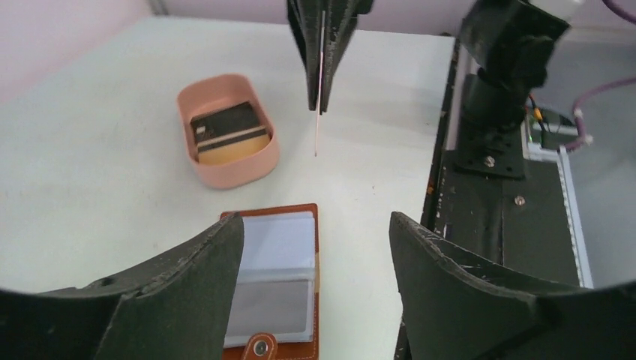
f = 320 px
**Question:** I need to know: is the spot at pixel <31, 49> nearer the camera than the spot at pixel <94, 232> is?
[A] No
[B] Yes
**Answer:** A

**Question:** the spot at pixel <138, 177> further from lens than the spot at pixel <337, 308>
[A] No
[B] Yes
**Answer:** B

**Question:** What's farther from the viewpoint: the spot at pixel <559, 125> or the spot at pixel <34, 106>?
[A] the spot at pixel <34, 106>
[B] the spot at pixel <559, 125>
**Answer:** A

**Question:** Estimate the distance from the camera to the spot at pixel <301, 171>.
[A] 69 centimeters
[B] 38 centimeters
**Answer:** B

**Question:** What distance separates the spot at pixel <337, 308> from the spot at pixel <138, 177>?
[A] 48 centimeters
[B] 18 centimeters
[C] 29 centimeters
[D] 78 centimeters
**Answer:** C

